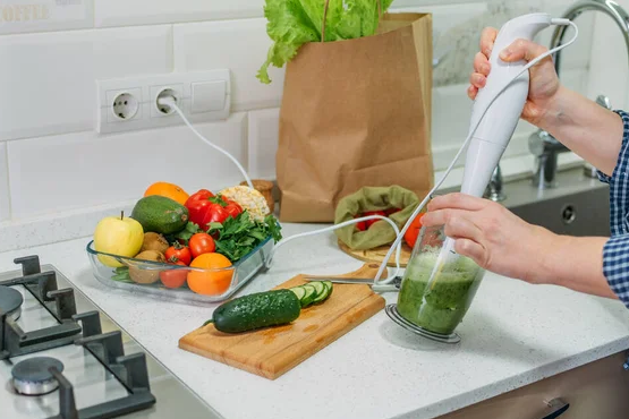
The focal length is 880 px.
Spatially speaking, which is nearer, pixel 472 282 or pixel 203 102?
pixel 472 282

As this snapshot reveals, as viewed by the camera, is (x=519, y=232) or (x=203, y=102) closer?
(x=519, y=232)

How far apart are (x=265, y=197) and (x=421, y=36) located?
15.5 inches

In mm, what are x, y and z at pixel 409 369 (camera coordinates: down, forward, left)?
(201, 1100, -120)

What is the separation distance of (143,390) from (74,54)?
640 millimetres

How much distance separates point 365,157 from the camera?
153cm

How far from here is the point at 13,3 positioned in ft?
4.34

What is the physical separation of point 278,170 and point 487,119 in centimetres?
56

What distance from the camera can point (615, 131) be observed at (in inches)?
49.4

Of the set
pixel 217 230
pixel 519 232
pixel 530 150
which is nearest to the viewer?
pixel 519 232

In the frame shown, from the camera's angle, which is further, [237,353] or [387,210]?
[387,210]

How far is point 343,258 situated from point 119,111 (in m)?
0.45

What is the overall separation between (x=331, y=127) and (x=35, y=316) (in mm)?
599

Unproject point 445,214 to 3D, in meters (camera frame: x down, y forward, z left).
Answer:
(0.01, 1.06, -0.16)

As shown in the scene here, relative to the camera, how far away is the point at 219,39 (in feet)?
5.04

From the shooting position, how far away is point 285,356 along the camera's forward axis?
3.56ft

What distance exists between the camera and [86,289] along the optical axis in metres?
1.30

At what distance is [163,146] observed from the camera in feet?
5.05

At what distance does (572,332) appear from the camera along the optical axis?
1220 mm

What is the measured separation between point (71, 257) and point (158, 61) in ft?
1.18

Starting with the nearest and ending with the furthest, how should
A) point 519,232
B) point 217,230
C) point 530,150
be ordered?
1. point 519,232
2. point 217,230
3. point 530,150

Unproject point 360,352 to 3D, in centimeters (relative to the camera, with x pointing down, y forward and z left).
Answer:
(19, 114, -6)

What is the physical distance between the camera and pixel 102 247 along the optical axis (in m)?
1.26
